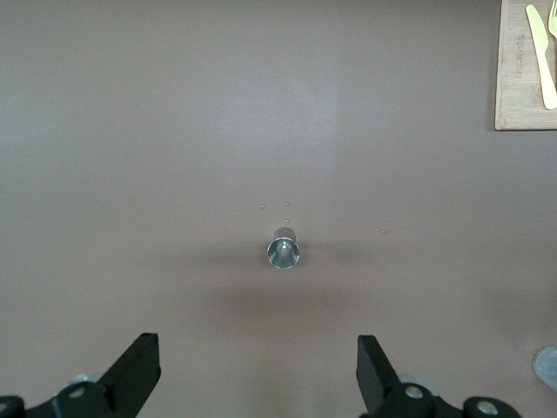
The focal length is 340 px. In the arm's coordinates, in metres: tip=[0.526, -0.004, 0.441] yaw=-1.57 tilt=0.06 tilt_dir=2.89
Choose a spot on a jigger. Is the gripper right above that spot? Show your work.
Jigger: at (283, 250)
Spot straight below the gripper: (279, 210)
Error right in the image: about 0.006 m
Error up in the image: about -0.062 m
Image right, in the arm's axes = (cos(yaw), sin(yaw)) = (cos(-1.57), sin(-1.57)) = (0.001, -1.000)
Image up, in the arm's axes = (-sin(yaw), cos(yaw)) = (1.000, 0.001)
Move = error right * image right + error up * image up = 0.006 * (0.001, -1.000) + (-0.062) * (1.000, 0.001) = (-0.062, -0.006) m
Goal = tip + move = (0.526, -0.004) + (-0.062, -0.006) = (0.464, -0.010) m
Length of the move = sqrt((-0.062)^2 + (-0.006)^2) = 0.062 m
Lined up (within 0.02 m)? 0.062 >= 0.02, so no
